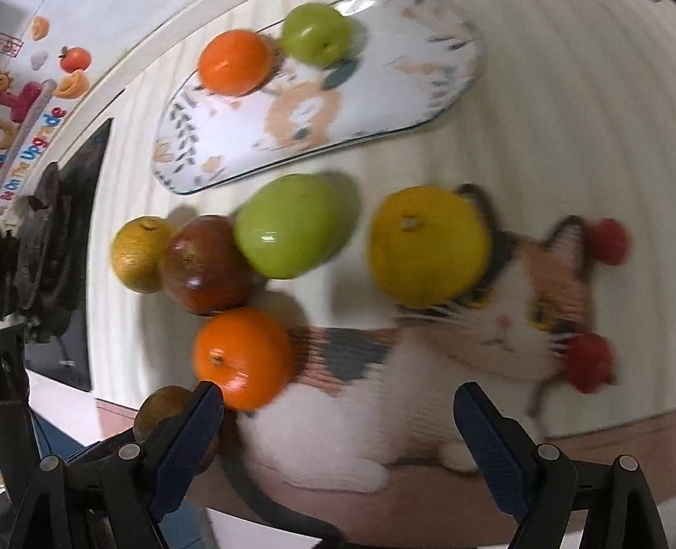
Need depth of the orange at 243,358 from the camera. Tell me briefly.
16.0 centimeters from the camera.
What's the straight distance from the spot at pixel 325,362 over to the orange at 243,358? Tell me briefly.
Approximately 5.3 centimeters.
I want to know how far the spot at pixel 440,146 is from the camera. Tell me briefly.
18.1 centimeters.
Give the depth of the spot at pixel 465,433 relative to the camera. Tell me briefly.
Estimated at 9.1 centimeters.
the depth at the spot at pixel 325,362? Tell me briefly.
19.0 centimeters or so.
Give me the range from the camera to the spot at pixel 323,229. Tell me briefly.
Somewhere near 16.3 centimeters.
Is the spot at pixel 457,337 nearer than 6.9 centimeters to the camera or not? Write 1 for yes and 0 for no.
0
